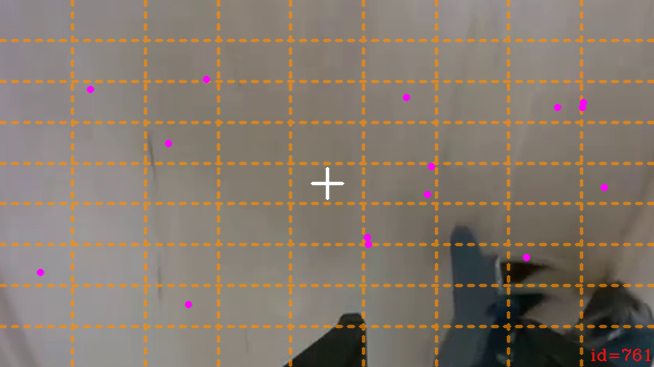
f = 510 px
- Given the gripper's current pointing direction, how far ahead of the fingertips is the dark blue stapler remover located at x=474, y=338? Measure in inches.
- 0.5 inches
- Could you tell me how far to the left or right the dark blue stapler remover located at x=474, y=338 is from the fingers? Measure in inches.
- 0.3 inches right
